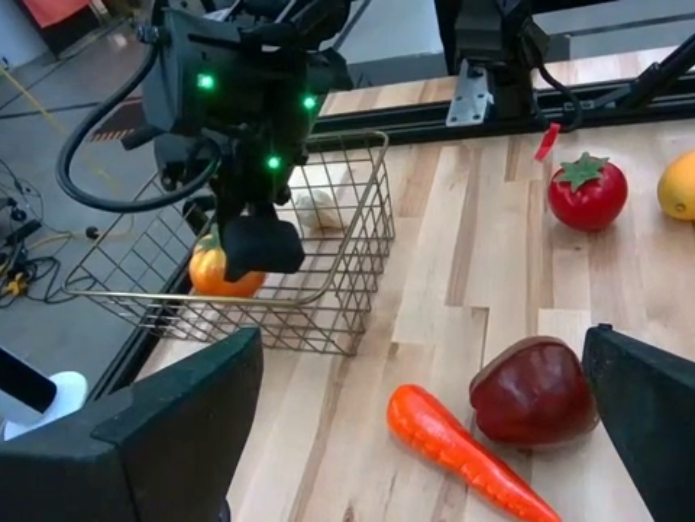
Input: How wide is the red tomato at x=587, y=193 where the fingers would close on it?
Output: About 0.067 metres
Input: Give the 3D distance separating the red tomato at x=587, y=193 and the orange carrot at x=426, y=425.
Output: About 0.256 metres
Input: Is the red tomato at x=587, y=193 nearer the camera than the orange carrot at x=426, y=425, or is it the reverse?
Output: The orange carrot
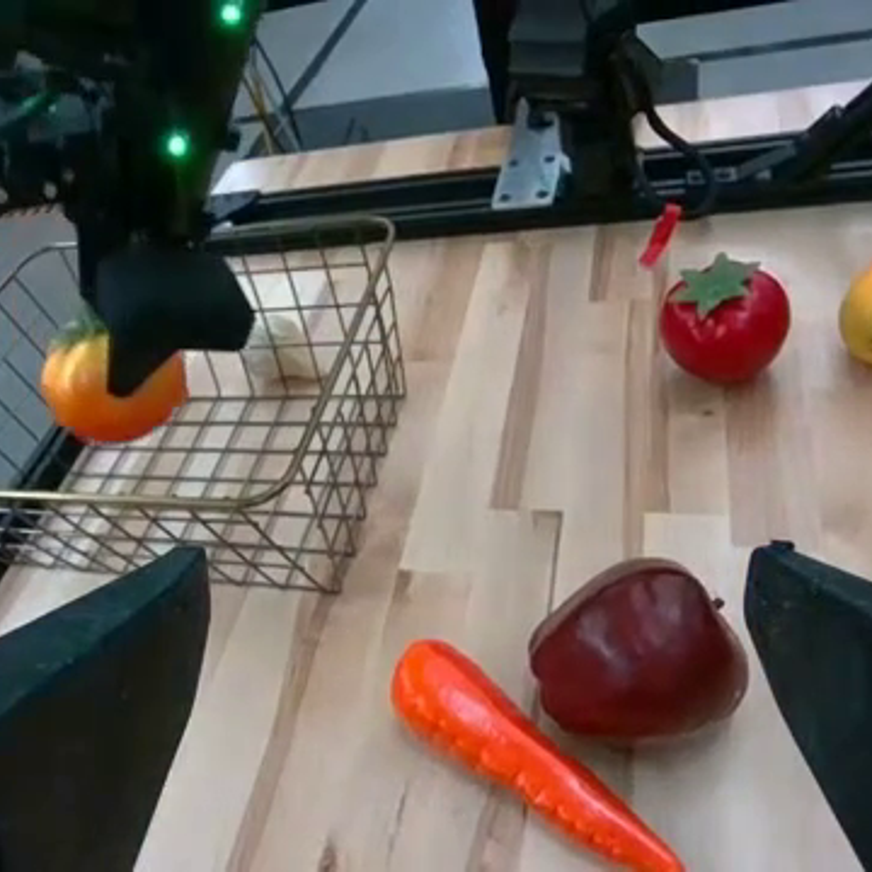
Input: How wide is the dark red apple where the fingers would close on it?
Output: About 0.081 metres
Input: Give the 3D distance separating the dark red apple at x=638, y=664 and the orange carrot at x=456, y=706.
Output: About 0.082 metres
